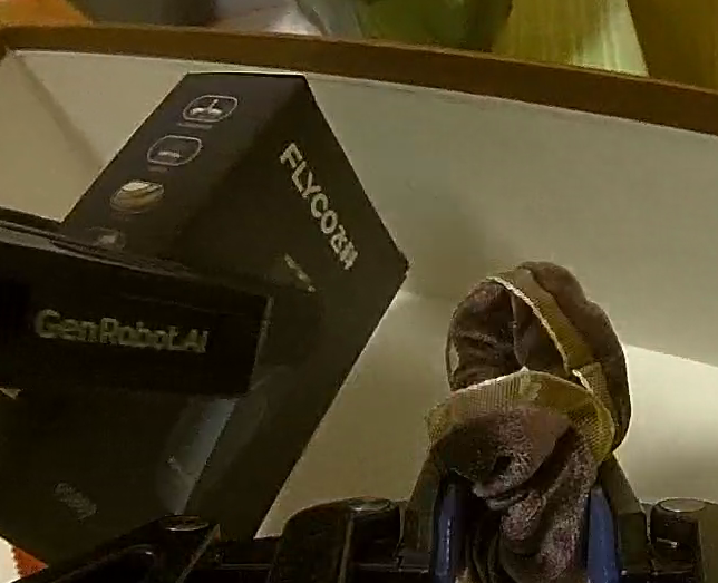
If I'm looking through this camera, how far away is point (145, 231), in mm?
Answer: about 171mm
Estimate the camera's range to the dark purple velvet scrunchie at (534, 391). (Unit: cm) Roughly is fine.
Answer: about 11cm
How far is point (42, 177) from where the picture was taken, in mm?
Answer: about 334mm
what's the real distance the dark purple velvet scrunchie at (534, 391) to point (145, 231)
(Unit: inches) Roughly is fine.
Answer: about 4in
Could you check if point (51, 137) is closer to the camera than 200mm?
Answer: no
